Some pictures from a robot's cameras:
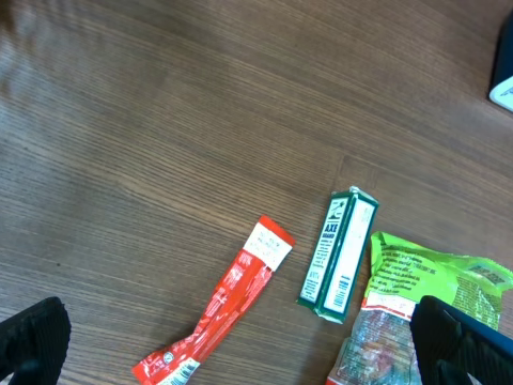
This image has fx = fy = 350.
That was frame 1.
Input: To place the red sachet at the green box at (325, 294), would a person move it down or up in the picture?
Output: Up.
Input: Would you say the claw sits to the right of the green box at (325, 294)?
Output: No.
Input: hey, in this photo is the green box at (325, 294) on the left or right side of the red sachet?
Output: Right.
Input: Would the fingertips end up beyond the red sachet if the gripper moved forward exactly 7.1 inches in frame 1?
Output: Yes.
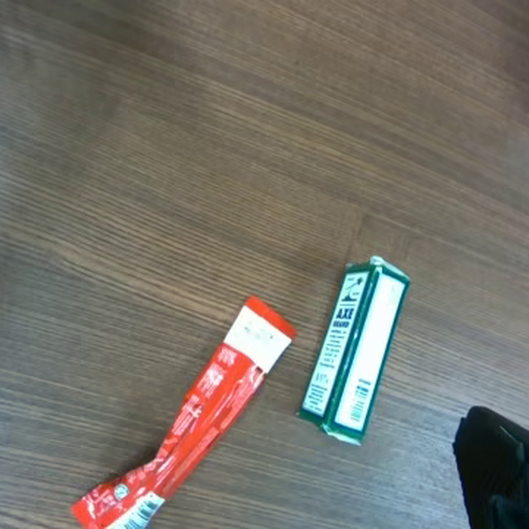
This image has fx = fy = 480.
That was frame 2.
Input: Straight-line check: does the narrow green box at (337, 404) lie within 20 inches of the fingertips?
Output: Yes.
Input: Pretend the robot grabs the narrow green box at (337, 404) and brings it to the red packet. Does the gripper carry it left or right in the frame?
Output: Left.
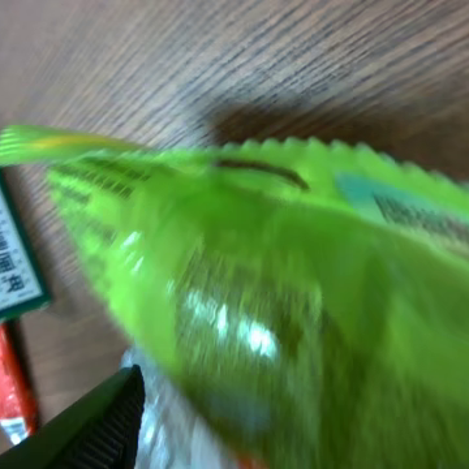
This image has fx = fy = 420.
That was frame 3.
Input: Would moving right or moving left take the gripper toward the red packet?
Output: Left.
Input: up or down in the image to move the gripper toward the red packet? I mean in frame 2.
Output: Down.
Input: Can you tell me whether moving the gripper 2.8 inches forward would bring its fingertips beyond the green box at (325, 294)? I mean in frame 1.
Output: No.
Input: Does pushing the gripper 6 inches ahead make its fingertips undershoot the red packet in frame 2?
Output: No.
